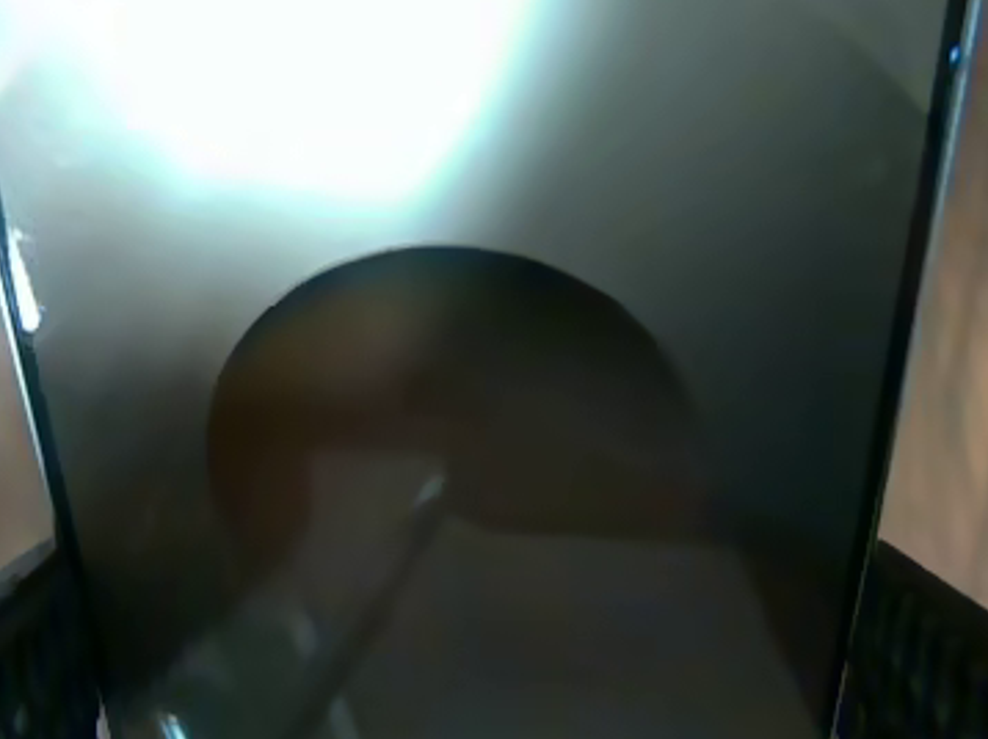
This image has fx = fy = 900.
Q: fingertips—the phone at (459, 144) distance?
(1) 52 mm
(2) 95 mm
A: 1
